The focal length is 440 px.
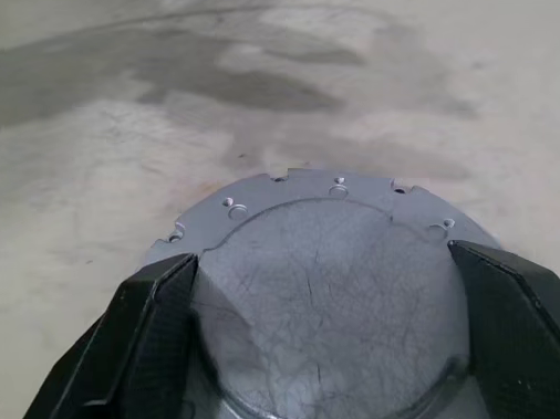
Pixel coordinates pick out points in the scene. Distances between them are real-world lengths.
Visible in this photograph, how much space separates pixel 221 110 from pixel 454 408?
0.509ft

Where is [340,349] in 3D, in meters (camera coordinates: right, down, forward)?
(0.012, 0.029, 0.088)

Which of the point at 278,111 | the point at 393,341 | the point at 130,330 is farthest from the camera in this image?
the point at 278,111

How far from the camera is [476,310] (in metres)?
0.090

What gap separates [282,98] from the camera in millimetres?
202

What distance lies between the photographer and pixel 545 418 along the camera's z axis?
2.46 inches

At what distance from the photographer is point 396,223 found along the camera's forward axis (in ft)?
0.358

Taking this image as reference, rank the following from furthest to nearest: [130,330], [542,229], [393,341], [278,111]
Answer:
[278,111]
[542,229]
[393,341]
[130,330]

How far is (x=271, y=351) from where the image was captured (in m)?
0.088

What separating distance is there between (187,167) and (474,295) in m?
0.120

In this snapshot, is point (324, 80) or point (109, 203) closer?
point (109, 203)

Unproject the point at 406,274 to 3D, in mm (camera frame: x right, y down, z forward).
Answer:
(29, 15, 99)

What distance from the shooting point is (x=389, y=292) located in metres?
0.096

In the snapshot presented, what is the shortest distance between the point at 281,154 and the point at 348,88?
0.052 meters

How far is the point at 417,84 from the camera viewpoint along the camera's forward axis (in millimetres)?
205

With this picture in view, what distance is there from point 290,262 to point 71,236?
0.304 feet

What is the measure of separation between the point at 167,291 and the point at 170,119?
0.127 meters

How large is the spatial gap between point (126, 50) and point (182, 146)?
8.6 centimetres

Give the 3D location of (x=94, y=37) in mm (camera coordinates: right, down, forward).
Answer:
(-102, -95, 244)

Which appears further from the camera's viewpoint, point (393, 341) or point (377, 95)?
point (377, 95)

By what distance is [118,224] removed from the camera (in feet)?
0.516

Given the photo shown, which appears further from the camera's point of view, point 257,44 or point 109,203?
point 257,44

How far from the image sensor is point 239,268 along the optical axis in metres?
0.102
